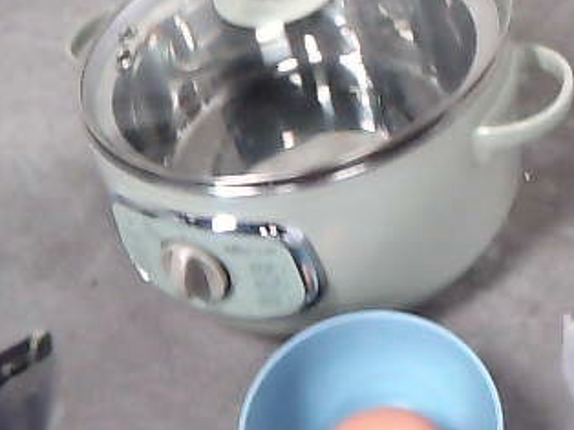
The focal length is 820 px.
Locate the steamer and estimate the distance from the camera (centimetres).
x=397, y=198, 39 centimeters
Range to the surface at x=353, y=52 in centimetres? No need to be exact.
53 centimeters
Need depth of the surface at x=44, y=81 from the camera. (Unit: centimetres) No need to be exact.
71 centimeters
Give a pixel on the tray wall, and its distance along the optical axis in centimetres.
Can't see any tray wall
